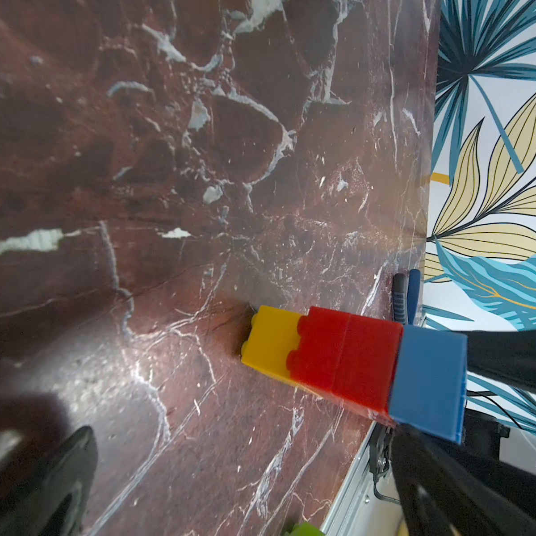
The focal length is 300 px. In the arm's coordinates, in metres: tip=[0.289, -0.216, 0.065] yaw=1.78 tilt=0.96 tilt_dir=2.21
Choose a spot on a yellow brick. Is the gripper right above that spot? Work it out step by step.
Yellow brick: at (273, 339)
Spot straight below the gripper: (151, 387)
Error right in the image: about 0.058 m
Error up in the image: about 0.008 m
Image right, in the arm's axes = (cos(yaw), sin(yaw)) = (cos(1.78), sin(1.78)) = (-0.208, 0.978)
Image up, in the arm's axes = (-sin(yaw), cos(yaw)) = (-0.978, -0.208)
Move = error right * image right + error up * image up = 0.058 * (-0.208, 0.978) + 0.008 * (-0.978, -0.208) = (-0.020, 0.055) m
Goal = tip + move = (0.289, -0.216) + (-0.020, 0.055) = (0.269, -0.161) m
Distance to move = sqrt((-0.020)^2 + 0.055^2) = 0.059 m
Lined up (within 0.02 m)? 0.059 >= 0.02, so no
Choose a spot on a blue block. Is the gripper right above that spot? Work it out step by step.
Blue block: at (428, 389)
Spot straight below the gripper: (151, 387)
Error right in the image: about 0.043 m
Error up in the image: about 0.010 m
Image right, in the arm's axes = (cos(yaw), sin(yaw)) = (cos(1.78), sin(1.78)) = (-0.208, 0.978)
Image up, in the arm's axes = (-sin(yaw), cos(yaw)) = (-0.978, -0.208)
Move = error right * image right + error up * image up = 0.043 * (-0.208, 0.978) + 0.010 * (-0.978, -0.208) = (-0.019, 0.040) m
Goal = tip + move = (0.289, -0.216) + (-0.019, 0.040) = (0.270, -0.176) m
Distance to move = sqrt((-0.019)^2 + 0.040^2) = 0.044 m
Lined up (within 0.02 m)? 0.044 >= 0.02, so no
